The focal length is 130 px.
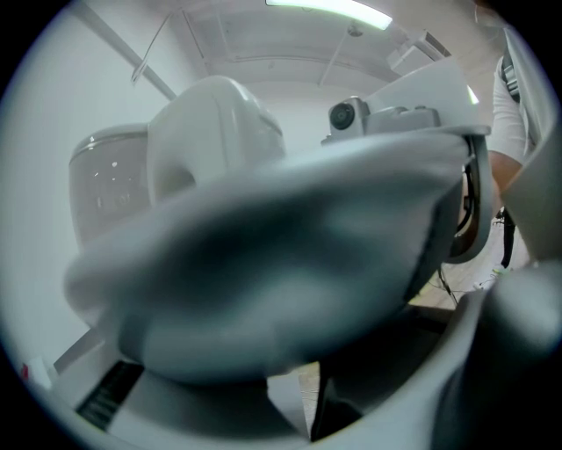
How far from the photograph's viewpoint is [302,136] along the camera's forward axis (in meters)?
1.702

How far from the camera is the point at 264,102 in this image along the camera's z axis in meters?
1.565

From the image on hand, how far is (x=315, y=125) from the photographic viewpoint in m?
1.678

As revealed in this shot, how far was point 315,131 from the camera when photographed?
5.564ft

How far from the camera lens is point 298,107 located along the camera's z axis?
1610mm

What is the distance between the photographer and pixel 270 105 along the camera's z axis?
1578 millimetres

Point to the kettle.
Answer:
[207,123]
